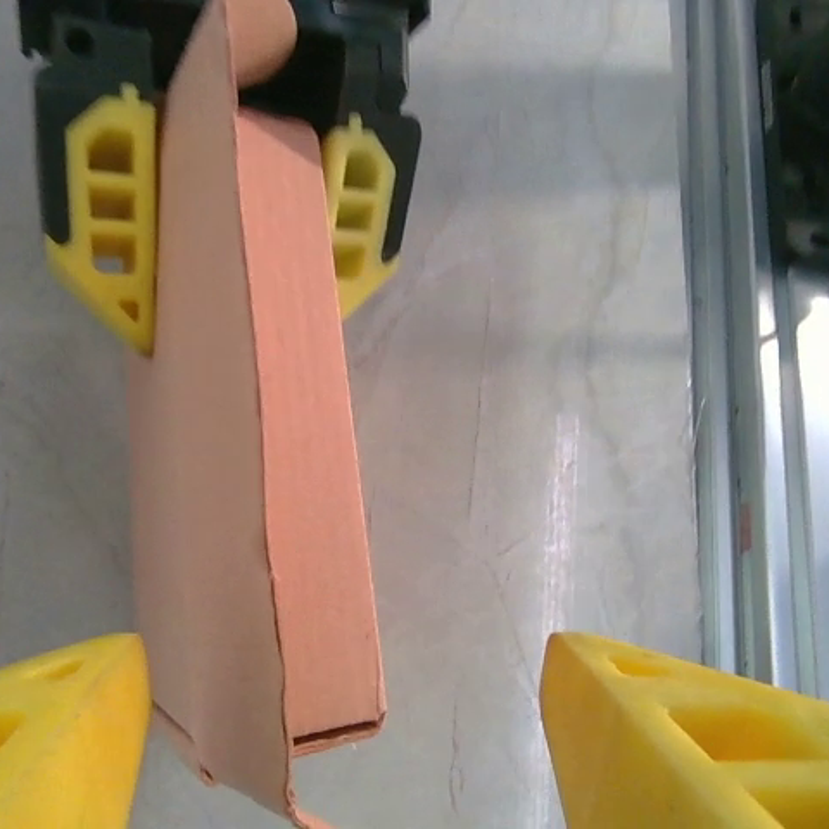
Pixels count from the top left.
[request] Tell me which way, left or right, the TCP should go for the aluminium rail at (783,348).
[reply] right
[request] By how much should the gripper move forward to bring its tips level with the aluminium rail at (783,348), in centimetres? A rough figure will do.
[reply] 22cm
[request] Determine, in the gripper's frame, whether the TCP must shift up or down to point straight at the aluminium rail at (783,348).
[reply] down
